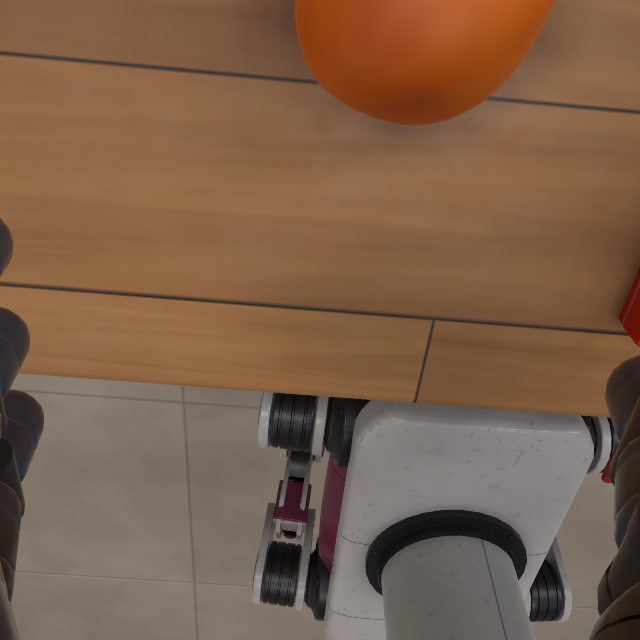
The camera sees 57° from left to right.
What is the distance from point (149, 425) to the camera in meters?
1.37

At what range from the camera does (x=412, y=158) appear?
30.6cm

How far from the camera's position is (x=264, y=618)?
1.82 meters

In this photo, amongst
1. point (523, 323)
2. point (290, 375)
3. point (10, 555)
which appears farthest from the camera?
point (290, 375)

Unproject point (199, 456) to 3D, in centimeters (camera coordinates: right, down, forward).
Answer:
(-29.4, 33.3, 142.7)

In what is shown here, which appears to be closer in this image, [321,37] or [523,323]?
[321,37]

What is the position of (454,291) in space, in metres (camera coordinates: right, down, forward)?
(0.080, -0.017, 0.349)

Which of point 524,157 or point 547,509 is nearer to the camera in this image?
point 524,157

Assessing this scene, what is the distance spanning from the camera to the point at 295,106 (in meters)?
0.29

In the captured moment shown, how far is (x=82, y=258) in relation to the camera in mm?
341

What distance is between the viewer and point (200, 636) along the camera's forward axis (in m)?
1.88

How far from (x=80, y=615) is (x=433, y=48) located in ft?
6.80

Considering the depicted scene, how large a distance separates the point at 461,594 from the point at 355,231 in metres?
0.45

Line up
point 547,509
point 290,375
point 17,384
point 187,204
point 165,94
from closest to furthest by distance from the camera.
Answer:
point 165,94 → point 187,204 → point 290,375 → point 547,509 → point 17,384

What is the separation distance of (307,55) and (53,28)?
0.14 meters

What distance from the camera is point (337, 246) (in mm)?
334

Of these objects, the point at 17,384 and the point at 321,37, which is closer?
the point at 321,37

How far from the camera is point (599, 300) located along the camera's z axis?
1.153ft

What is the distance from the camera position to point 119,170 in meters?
0.31

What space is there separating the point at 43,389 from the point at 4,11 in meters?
1.19

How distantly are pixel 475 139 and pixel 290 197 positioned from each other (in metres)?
0.10

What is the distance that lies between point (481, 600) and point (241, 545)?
3.725ft

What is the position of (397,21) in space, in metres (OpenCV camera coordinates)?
(0.025, -0.096, 0.188)
